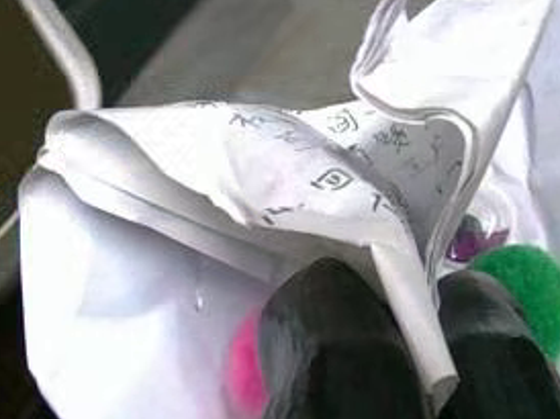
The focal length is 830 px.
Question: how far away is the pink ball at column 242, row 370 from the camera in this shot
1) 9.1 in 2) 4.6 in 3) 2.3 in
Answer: 2) 4.6 in

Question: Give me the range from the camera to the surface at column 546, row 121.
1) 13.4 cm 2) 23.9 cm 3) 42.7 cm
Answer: 1) 13.4 cm

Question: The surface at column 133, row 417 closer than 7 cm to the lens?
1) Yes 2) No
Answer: 2) No

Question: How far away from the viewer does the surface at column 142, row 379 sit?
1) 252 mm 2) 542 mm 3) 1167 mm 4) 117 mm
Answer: 4) 117 mm

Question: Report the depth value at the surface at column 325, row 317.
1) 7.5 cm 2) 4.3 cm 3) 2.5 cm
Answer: 1) 7.5 cm

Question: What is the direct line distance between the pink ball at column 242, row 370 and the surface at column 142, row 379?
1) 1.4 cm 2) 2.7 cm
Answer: 1) 1.4 cm

